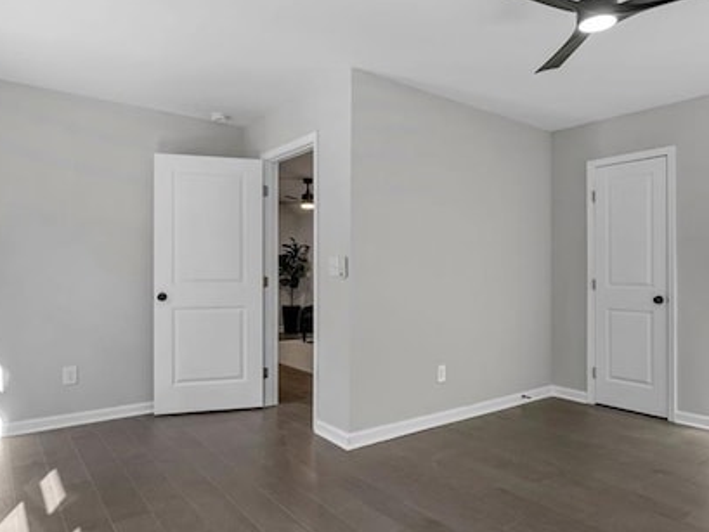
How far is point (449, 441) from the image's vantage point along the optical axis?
359 centimetres

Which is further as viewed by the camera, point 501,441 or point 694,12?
point 501,441

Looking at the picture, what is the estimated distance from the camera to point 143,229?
457 centimetres

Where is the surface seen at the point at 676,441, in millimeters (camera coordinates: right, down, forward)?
(2226, 1208, 3452)

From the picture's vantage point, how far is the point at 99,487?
9.97 ft

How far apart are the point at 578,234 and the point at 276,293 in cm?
275

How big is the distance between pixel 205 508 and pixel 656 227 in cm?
372

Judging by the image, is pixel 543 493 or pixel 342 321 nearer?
pixel 543 493

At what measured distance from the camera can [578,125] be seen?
15.2 feet

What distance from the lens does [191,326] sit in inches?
178

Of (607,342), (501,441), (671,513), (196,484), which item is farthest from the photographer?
(607,342)

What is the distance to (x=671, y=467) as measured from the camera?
301 centimetres

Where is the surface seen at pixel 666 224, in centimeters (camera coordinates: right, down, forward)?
(248, -33, 398)

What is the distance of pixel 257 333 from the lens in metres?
4.64

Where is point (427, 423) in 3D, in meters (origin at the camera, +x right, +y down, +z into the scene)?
(0.55, 1.15, 3.87)

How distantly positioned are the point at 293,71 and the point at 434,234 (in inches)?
59.0

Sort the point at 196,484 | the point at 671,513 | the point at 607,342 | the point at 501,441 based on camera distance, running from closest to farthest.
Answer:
the point at 671,513, the point at 196,484, the point at 501,441, the point at 607,342

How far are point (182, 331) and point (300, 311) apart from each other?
5318 mm

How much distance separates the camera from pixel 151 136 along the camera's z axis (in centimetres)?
461

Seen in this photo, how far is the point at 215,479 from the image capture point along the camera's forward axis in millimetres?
3091

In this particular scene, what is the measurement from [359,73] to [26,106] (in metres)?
2.45

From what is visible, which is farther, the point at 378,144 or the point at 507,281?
the point at 507,281

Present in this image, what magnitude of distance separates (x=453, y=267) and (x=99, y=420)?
2.94 meters
